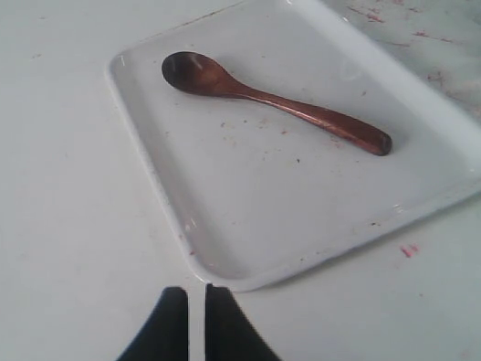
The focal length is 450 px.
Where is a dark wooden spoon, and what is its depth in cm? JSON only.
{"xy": [273, 101], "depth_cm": 41.7}
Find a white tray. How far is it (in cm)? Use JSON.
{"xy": [282, 229], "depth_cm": 34.0}
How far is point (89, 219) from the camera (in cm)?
37.2
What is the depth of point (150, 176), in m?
0.381
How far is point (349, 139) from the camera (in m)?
0.379
